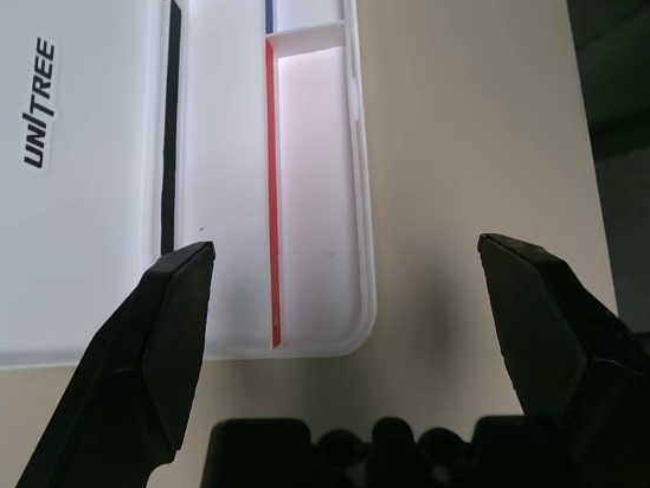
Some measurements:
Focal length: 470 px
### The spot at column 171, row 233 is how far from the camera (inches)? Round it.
roughly 8 inches

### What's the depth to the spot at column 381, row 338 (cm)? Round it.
roughly 18 centimeters

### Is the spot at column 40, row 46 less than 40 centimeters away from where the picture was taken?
yes

